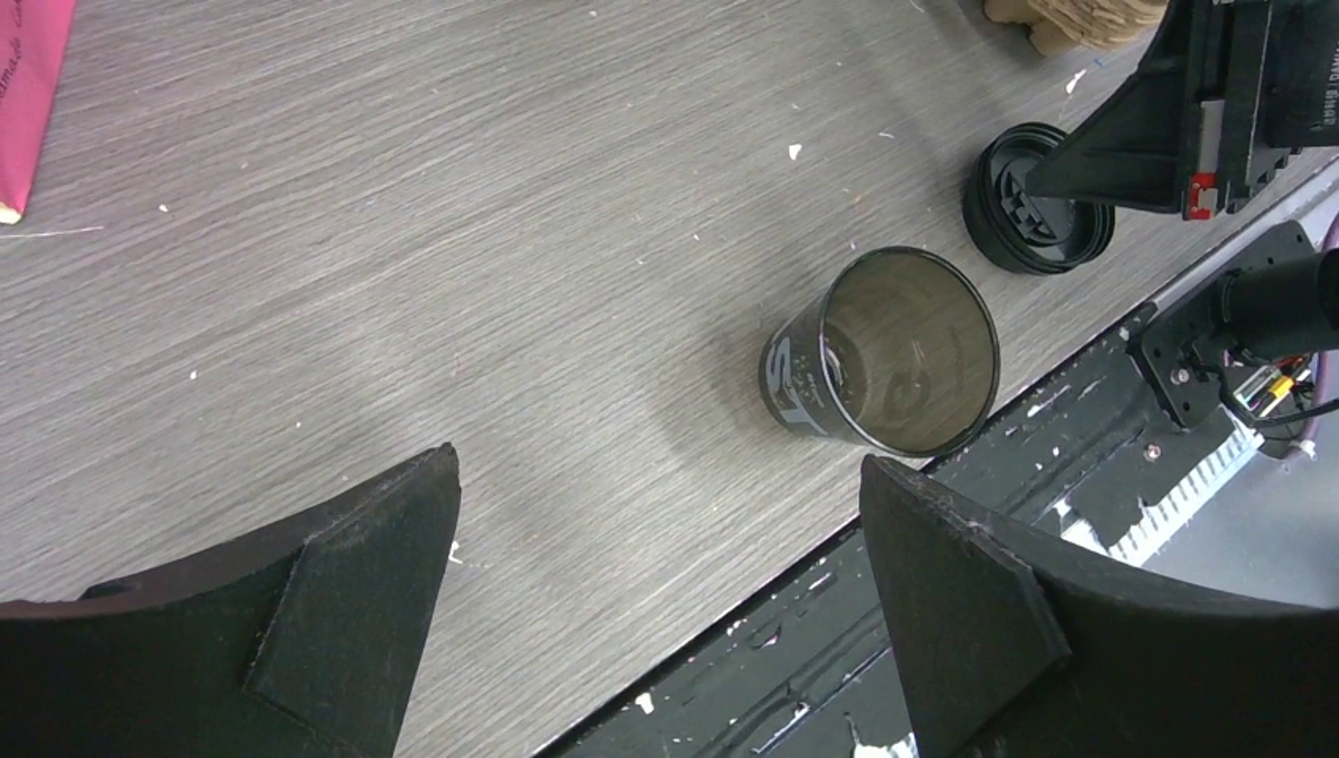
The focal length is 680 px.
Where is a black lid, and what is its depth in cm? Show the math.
Location: (1039, 236)
Edge pixels: (991, 145), (1072, 267)
Apparent size = √((1072 − 991)² + (267 − 145)²) = 146 px
Actual size ≈ 8.7 cm
Distance from the camera = focal length × actual size ÷ apparent size = 680 × 8.7 ÷ 146 = 40.5 cm
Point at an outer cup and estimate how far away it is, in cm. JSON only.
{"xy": [880, 363], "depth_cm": 35.4}
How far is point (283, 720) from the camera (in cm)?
8.1
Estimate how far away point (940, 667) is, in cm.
10.5
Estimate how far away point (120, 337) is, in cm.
27.7
